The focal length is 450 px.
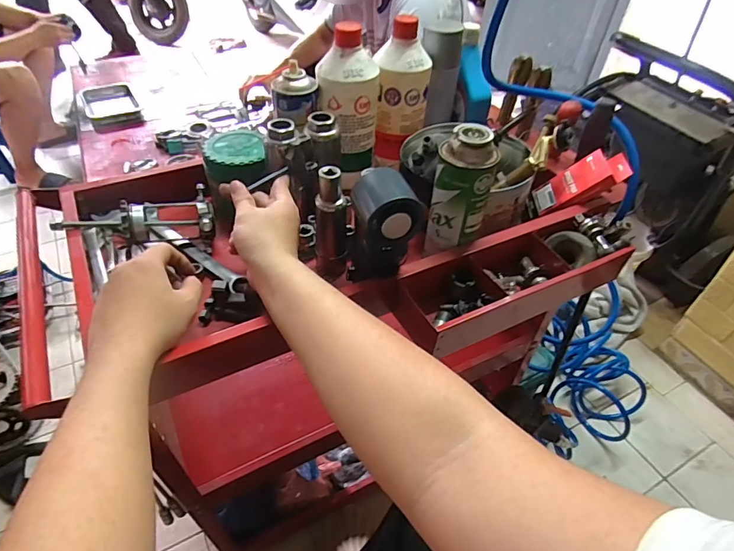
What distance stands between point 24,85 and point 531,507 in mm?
2123

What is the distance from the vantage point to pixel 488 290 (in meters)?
0.521

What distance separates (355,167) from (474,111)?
224mm

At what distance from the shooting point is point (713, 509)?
105.5cm

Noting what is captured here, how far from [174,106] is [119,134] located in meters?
0.299

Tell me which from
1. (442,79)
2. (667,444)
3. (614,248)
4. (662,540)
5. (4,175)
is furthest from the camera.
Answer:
(4,175)

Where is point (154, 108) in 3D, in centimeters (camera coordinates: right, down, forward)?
(-99.4, -77.6, 212.4)

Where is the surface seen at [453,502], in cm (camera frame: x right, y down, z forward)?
(5.1, 13.3, 25.5)

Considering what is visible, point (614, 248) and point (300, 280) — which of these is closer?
point (300, 280)

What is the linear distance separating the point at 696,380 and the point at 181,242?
1422 millimetres

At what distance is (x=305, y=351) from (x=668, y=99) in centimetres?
127.1

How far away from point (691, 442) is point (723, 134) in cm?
77.5

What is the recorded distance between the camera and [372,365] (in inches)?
13.22

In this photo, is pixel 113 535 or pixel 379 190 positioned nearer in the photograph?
pixel 113 535

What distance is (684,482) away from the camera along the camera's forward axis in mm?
1084

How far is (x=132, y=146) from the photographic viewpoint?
6.127 ft

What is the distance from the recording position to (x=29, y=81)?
1.665 m

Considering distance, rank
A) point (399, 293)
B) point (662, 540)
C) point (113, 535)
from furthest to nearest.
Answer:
point (399, 293), point (113, 535), point (662, 540)

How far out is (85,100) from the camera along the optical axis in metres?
2.112

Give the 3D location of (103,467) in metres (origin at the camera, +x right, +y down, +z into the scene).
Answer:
(-0.161, 0.117, 0.266)

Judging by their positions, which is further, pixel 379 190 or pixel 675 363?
pixel 675 363

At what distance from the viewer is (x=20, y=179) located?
1.944 m

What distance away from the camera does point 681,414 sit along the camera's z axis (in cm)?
122.2
